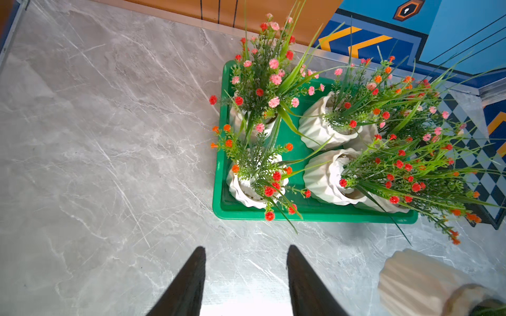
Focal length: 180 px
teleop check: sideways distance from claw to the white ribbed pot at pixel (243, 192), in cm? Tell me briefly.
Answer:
Something like 0.7 cm left.
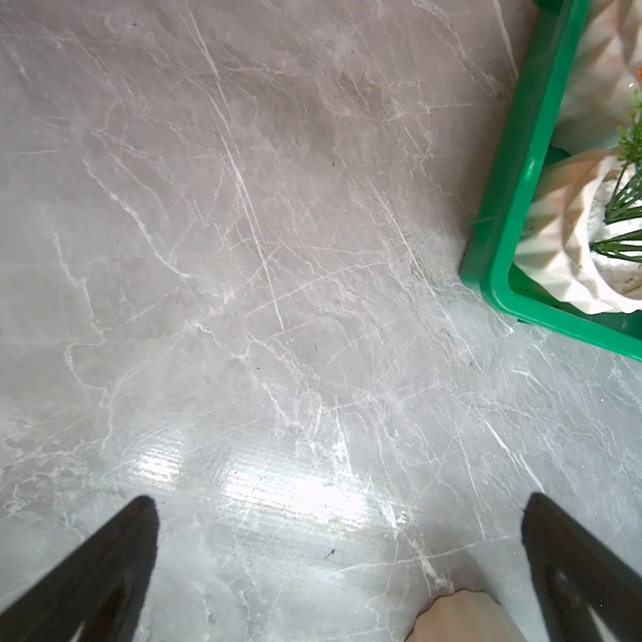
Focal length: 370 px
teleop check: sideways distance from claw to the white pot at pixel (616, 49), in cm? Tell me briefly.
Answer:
Something like 14.7 cm right.
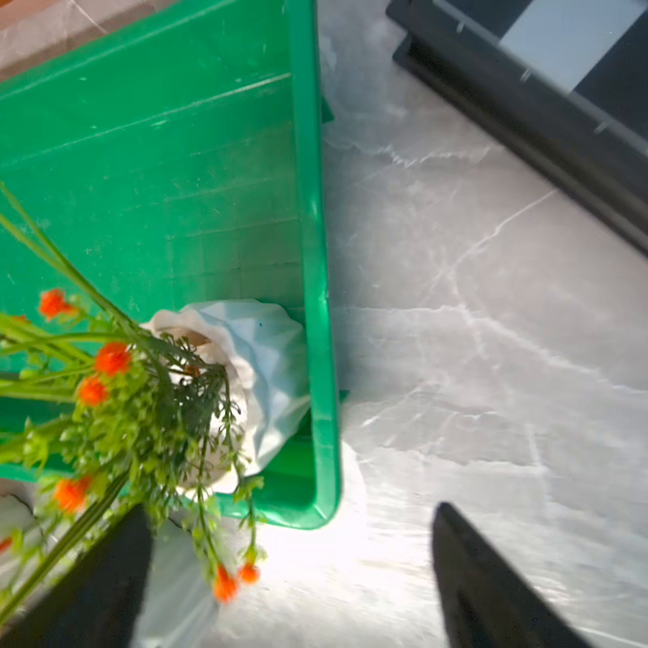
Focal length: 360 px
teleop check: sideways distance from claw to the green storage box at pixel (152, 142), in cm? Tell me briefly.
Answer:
Something like 10.3 cm left.
